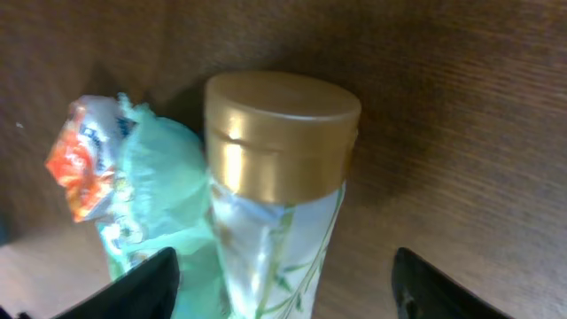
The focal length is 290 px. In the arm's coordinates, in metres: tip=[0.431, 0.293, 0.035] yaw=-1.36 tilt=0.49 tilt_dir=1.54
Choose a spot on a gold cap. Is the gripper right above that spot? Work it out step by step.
Gold cap: pixel (282, 115)
Going straight down, the gripper lands at: (280, 263)
Offset right in the image ~ 0.003 m
Offset up in the image ~ 0.051 m
Image right, in the arm's axes = (cos(yaw), sin(yaw)) = (cos(-1.36), sin(-1.36)) = (0.209, -0.978)
Image up, in the arm's axes = (-sin(yaw), cos(yaw)) = (0.978, 0.209)
Move = offset right * image right + offset up * image up = 0.003 * (0.209, -0.978) + 0.051 * (0.978, 0.209) = (0.051, 0.008) m
New position = tip + move = (0.431, 0.293) + (0.051, 0.008) = (0.482, 0.301) m
Distance to move = sqrt(0.051**2 + 0.008**2) = 0.052 m
Lined up (within 0.02 m)? 0.052 >= 0.02, so no
